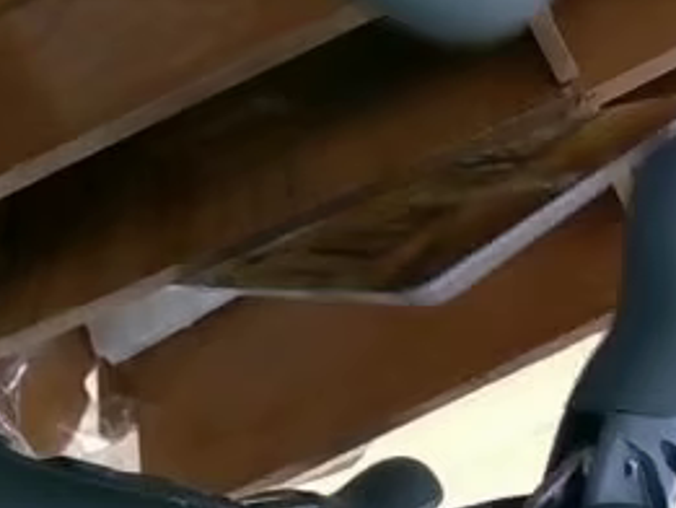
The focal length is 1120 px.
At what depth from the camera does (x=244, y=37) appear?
17.6 cm

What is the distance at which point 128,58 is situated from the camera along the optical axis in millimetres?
187

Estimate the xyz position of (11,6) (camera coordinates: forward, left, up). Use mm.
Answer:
(217, 57, 45)

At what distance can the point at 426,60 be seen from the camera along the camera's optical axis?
0.194 m

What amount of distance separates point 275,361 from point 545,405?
237 mm

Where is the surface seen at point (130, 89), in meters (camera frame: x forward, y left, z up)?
(0.180, 0.030, 0.025)

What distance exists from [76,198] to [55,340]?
2.6 centimetres

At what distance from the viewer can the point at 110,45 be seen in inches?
7.56

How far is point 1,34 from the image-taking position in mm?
212

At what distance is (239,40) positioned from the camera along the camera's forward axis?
0.579ft

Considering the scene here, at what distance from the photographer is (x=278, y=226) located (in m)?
0.183

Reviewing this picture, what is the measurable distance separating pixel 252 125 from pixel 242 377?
4.5cm

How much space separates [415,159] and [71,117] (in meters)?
0.053

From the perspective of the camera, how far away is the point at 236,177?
0.643 ft

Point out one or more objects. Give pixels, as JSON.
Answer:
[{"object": "room key", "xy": [451, 211]}]
